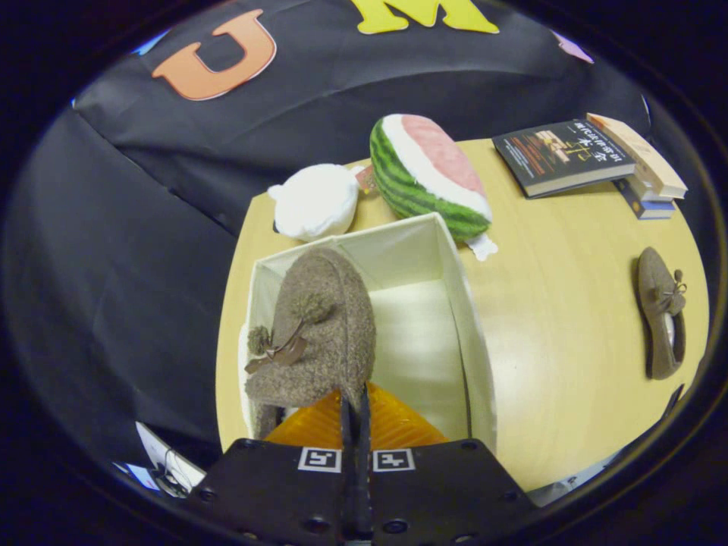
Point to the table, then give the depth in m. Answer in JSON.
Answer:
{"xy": [555, 341], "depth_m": 0.233}

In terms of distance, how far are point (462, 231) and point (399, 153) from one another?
0.149 m

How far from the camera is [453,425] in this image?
232 mm

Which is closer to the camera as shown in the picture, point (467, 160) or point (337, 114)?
point (467, 160)

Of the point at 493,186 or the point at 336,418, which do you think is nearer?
the point at 336,418

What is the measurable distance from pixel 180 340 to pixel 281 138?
31.05 inches

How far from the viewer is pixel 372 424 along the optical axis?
0.290 ft

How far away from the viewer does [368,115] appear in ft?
1.628

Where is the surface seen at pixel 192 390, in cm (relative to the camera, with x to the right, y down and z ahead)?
(-60.7, 47.1, 59.5)

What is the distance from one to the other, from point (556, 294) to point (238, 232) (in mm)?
1008

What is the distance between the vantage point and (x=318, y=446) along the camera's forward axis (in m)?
0.069

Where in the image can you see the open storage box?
[472, 333]

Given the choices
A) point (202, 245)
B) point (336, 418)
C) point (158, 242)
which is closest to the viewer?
point (336, 418)

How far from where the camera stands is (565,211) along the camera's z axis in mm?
301

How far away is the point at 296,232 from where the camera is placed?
38.3cm

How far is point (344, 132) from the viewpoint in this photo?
544mm

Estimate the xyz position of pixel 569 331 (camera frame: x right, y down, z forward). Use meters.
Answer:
(0.276, 0.089, 0.229)

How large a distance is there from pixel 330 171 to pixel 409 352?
1.190ft

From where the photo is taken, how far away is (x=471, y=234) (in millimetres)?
300
